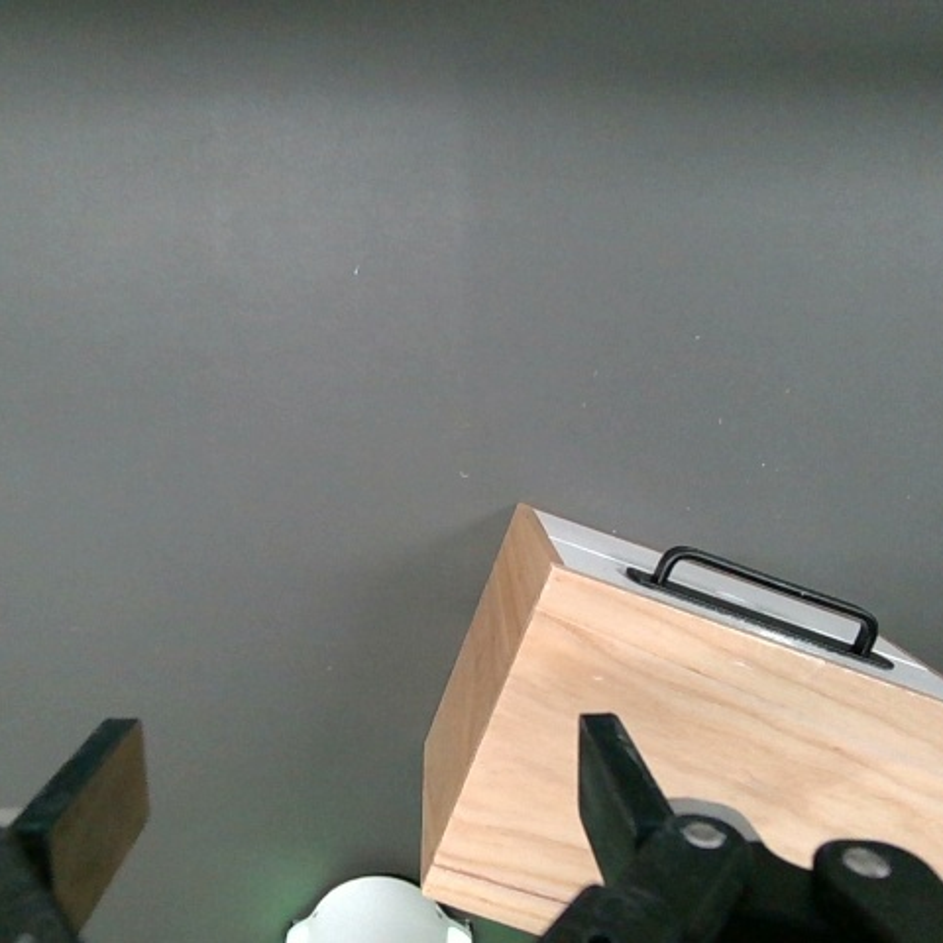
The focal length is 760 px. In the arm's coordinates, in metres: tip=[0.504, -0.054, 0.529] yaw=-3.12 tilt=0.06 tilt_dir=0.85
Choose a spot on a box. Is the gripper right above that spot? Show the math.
Box: pixel (720, 757)
Going straight down, the gripper lands at: (426, 468)
Error right in the image ≈ 0.200 m
Error up in the image ≈ -0.174 m
Image right, in the arm's axes = (cos(yaw), sin(yaw)) = (cos(-3.12), sin(-3.12)) = (-1.000, -0.022)
Image up, in the arm's axes = (-sin(yaw), cos(yaw)) = (0.022, -1.000)
Move = error right · image right + error up · image up = 0.200 · (-1.000, -0.022) + (-0.174) · (0.022, -1.000) = (-0.204, 0.170) m
New position = tip + move = (0.504, -0.054) + (-0.204, 0.170) = (0.300, 0.116) m
Length of the move = √((-0.204)² + 0.170²) = 0.266 m
Lined up (within 0.02 m)? 0.266 ≥ 0.02, so no
